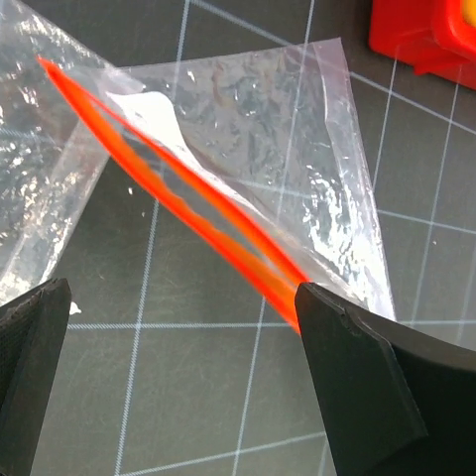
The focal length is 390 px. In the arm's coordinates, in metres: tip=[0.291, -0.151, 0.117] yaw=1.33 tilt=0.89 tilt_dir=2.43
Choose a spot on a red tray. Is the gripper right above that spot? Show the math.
Red tray: pixel (424, 34)
Spot straight below the gripper: (100, 253)
Gap right in the picture ≈ 0.228 m
Gap up in the picture ≈ 0.155 m
Picture right, in the arm's axes = (cos(yaw), sin(yaw)) = (cos(1.33), sin(1.33)) = (0.238, 0.971)
Picture up, in the arm's axes = (-sin(yaw), cos(yaw)) = (-0.971, 0.238)
Move = gap right · picture right + gap up · picture up = 0.228 · (0.238, 0.971) + 0.155 · (-0.971, 0.238) = (-0.096, 0.258) m
Target = tip + move = (0.291, -0.151) + (-0.096, 0.258) = (0.195, 0.107) m
Length of the move = √((-0.096)² + 0.258²) = 0.275 m
Lined up (within 0.02 m)? 0.275 ≥ 0.02, so no
